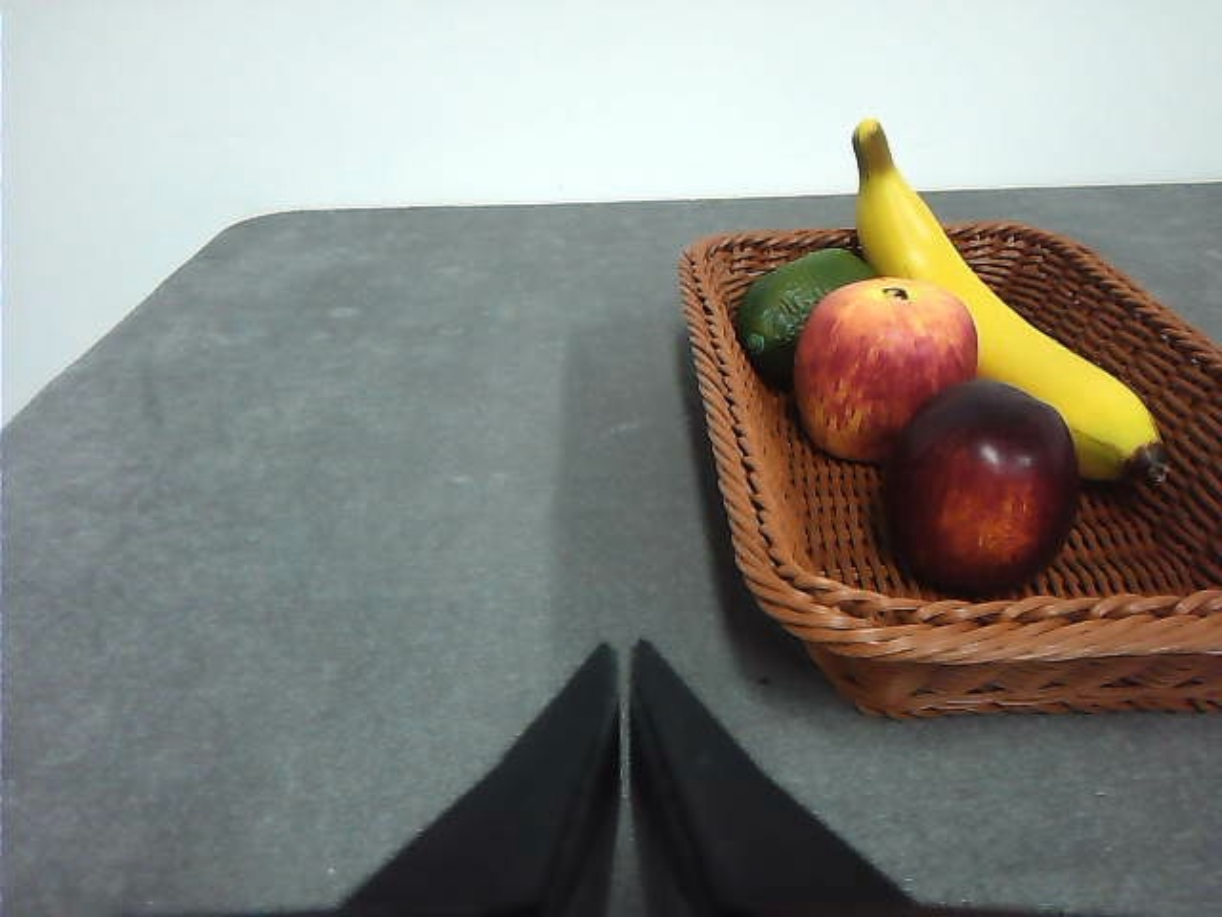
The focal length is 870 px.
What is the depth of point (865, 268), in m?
0.404
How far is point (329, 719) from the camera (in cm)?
26.6
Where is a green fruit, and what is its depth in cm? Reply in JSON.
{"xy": [774, 310], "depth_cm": 38.9}
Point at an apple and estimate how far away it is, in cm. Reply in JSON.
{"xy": [884, 342], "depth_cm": 32.2}
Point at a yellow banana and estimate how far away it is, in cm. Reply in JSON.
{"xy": [1117, 444], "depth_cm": 31.1}
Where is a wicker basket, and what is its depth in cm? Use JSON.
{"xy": [1114, 629], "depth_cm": 21.5}
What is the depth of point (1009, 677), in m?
0.246
